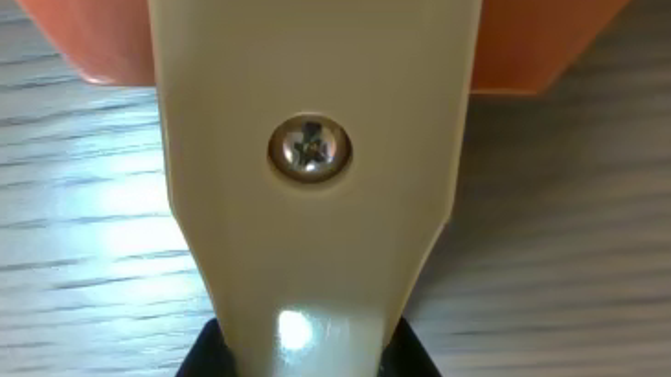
the surface at x=186, y=116 depth value: 6 centimeters.
the surface at x=293, y=181 distance from viewpoint: 7 centimeters.
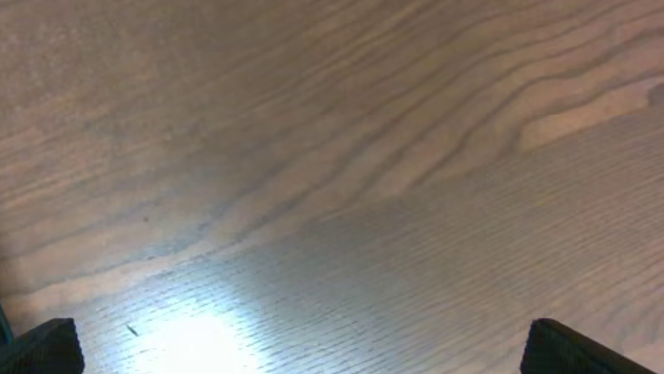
the surface at x=290, y=36 depth value: 30 centimeters.
the surface at x=266, y=201 distance from viewpoint: 31 centimeters.
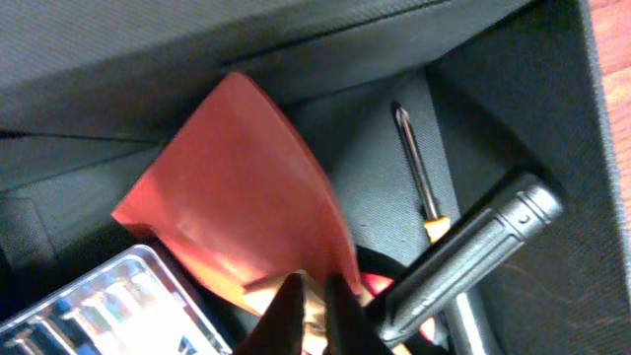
the surface at x=605, y=266 depth value: 7 centimeters.
the surface at x=612, y=50 distance from viewpoint: 15 centimeters.
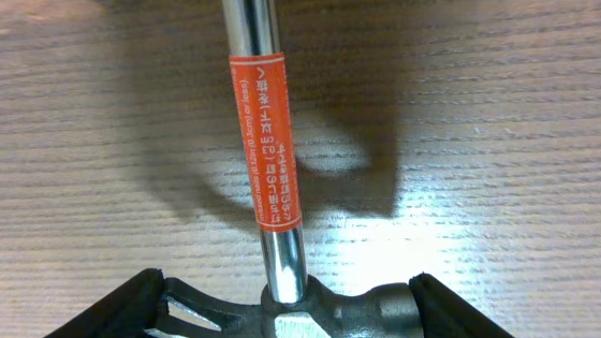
the surface at x=302, y=323 depth value: 8 centimeters.
the surface at x=363, y=170 distance from viewpoint: 10 centimeters.
